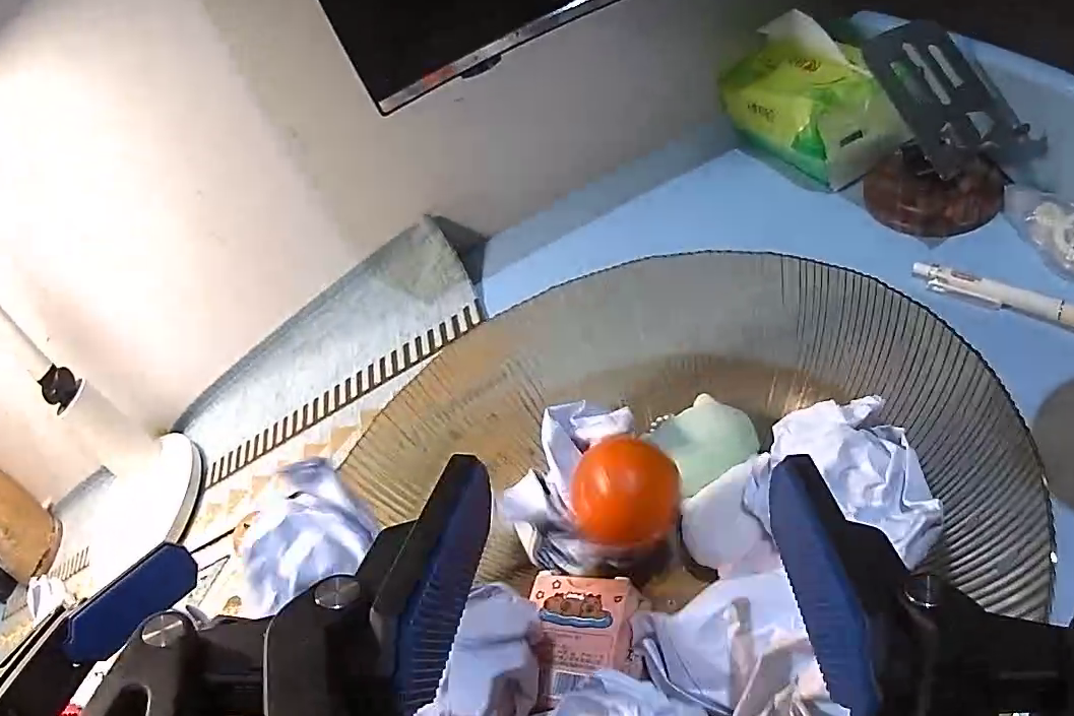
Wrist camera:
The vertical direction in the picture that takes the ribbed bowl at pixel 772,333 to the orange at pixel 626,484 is down.
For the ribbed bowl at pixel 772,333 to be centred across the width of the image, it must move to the left.
